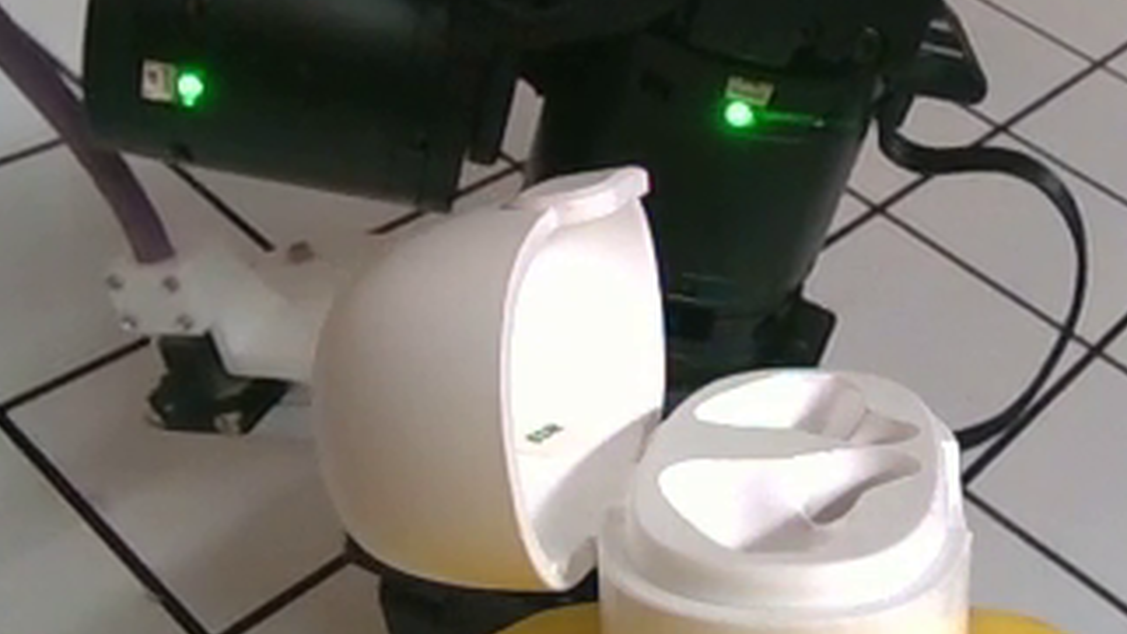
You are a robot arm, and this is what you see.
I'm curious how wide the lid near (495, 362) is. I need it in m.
0.02 meters

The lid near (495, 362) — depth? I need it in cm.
7 centimeters

